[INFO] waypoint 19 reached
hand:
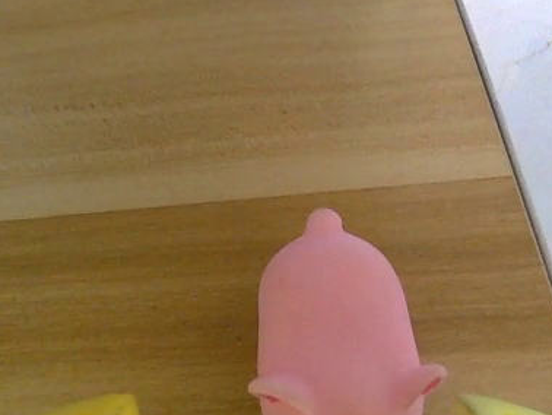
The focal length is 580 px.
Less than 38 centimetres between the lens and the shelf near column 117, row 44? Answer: Yes
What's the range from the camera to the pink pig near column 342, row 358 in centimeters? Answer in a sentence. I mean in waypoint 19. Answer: That's 9.5 centimetres.
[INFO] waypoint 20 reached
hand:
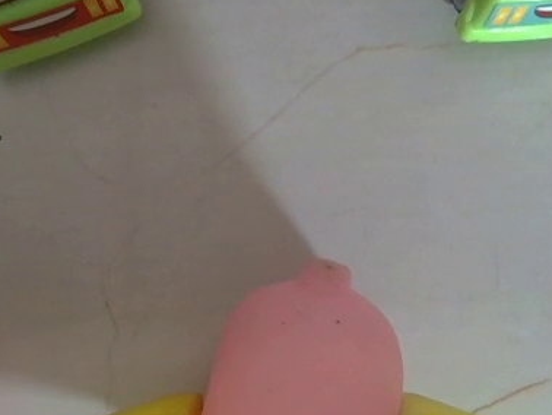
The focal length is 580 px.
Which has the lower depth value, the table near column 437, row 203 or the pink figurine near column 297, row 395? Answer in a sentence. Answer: It's the pink figurine.
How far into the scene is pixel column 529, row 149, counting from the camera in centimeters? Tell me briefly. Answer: Depth: 10.0 centimetres.
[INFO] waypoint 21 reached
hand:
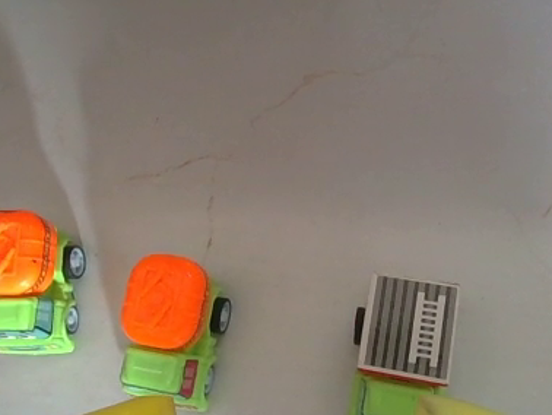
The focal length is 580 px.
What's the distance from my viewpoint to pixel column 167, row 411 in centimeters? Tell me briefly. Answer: Estimated at 8.6 centimetres.
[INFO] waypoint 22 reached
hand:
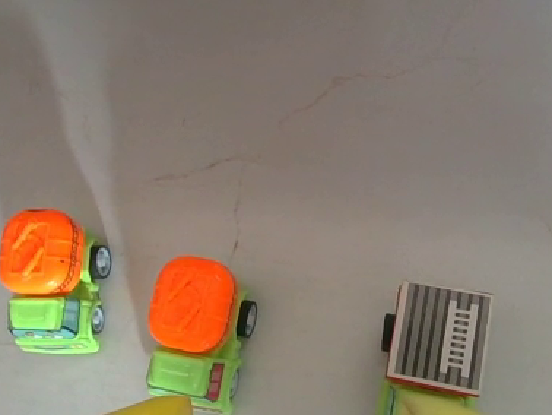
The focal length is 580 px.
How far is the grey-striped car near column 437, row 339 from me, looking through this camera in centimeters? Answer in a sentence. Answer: The camera is 16.0 centimetres from the grey-striped car near column 437, row 339.
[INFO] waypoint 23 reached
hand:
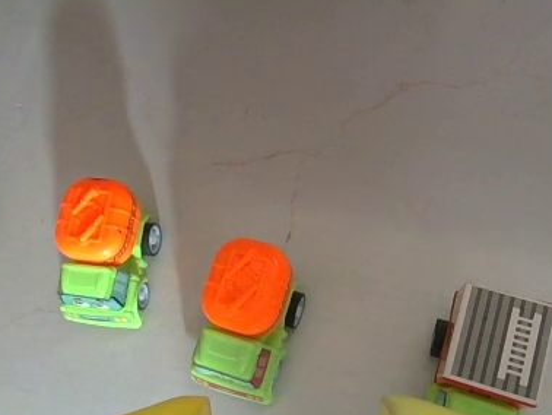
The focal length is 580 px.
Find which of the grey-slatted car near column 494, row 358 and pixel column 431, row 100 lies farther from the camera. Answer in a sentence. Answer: Pixel column 431, row 100 is deeper.
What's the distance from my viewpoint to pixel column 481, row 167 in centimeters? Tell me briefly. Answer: Roughly 21.2 centimetres from the viewpoint.
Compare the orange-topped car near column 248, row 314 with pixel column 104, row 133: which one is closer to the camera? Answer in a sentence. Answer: The orange-topped car near column 248, row 314 is the nearer one.
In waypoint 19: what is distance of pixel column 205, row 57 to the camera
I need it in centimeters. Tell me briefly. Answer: Somewhere near 16.4 centimetres.
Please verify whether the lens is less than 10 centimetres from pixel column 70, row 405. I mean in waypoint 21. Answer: No
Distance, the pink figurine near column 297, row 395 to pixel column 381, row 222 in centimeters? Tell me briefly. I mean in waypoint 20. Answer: 3.6 centimetres
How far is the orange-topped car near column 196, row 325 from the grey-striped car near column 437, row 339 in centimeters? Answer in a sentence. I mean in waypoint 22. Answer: I get 7.2 centimetres.
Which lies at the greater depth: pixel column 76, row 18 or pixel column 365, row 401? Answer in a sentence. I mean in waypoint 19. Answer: Pixel column 76, row 18 is further.
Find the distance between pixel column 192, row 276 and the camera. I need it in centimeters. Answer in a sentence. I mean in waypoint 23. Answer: It's 21.9 centimetres away.
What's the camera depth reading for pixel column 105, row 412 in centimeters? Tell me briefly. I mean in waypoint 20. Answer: 9.8 centimetres from the camera.
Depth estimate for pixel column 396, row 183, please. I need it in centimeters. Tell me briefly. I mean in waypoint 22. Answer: Estimated at 21.3 centimetres.
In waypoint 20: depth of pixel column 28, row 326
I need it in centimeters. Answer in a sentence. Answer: I'd say 10.0 centimetres.
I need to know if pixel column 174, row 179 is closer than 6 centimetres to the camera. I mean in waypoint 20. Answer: No
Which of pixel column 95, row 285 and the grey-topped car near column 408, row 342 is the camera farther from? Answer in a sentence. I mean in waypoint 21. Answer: That would be pixel column 95, row 285.
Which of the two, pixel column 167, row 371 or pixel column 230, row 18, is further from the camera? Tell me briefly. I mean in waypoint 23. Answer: Probably pixel column 230, row 18.
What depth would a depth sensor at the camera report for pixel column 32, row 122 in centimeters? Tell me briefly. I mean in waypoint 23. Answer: Somewhere near 25.7 centimetres.
